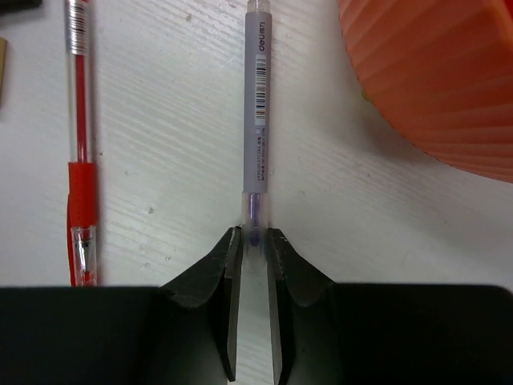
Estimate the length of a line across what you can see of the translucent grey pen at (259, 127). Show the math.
Physical size ≈ 1.0 cm
Opposite edges: (245, 127), (268, 127)
Apparent size = 268 − 245 = 23 px
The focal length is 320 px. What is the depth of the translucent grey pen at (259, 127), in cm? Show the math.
Depth = focal length × physical size ÷ apparent size = 320 × 1.0 ÷ 23 = 13.9 cm
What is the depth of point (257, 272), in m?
0.154
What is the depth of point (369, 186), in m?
0.147
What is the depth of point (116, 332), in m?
0.031
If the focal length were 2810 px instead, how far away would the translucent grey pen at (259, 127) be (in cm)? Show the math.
Depth = focal length × physical size ÷ apparent size = 2810 × 1.0 ÷ 23 = 122.2 cm
